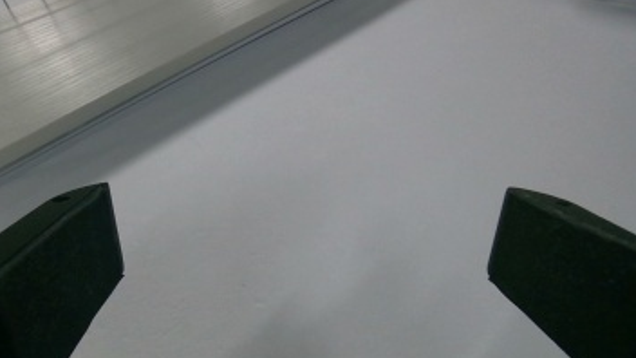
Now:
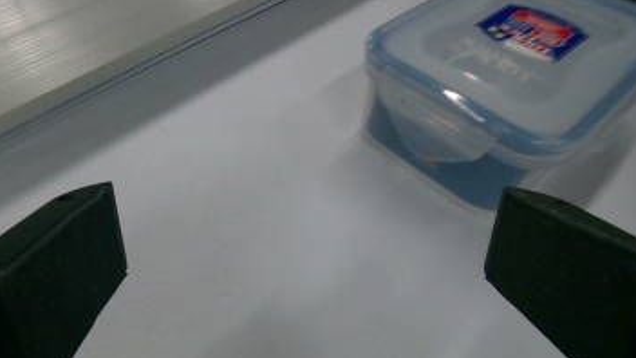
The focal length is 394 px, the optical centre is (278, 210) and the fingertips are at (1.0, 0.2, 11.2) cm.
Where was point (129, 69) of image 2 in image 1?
[161, 81]
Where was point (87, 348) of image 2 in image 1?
[123, 350]
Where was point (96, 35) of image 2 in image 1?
[130, 50]
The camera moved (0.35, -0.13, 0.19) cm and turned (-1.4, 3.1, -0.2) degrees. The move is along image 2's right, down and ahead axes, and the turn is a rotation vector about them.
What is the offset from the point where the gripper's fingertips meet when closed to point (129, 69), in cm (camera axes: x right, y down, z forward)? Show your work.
Match in image 1: (161, 81)
Lens distortion: small
With the camera's turn undone = (161, 81) rotated by (1.4, -3.1, 0.2) degrees = (137, 67)
Disparity in x = 137 − 129 = 8 px, too small to triangulate
Depth ≈ 22.5 cm
Right of the camera = (x − centre x) × depth / focal length = (129 − 278) × 22.5 / 394 = -8.5 cm
Down from the camera = (y − centre y) × depth / focal length = (69 − 210) × 22.5 / 394 = -8.1 cm
Offset = (right, down, depth) − fingertips = (-8.5, -8.1, 22.5) − (1.0, 0.2, 11.2) = (-9.5, -8.3, 11.3) cm
Between the fingers? no
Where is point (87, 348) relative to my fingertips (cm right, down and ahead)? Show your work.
Match in image 1: (123, 350)
Lens distortion: small
With the camera's turn undone = (123, 350) rotated by (1.4, -3.1, 0.2) degrees = (99, 342)
Disparity in x = 99 − 87 = 12 px
Pixels from centre = 99 − 278 = -179 px
Depth = (focal length × move right − pixels from centre × move ahead) / disparity = (394 × 0.35 − (-179) × 0.19) / 12 = (137.9 − (-34.01)) / 12 = 171.91 / 12 = 14.3 cm
Right of the camera = (x − centre x) × depth / focal length = (87 − 278) × 14.3 / 394 = -6.9 cm
Down from the camera = (y − centre y) × depth / focal length = (348 − 210) × 14.3 / 394 = 5.0 cm
Offset = (right, down, depth) − fingertips = (-6.9, 5.0, 14.3) − (1.0, 0.2, 11.2) = (-7.9, 4.8, 3.1) cm
Between the fingers? no
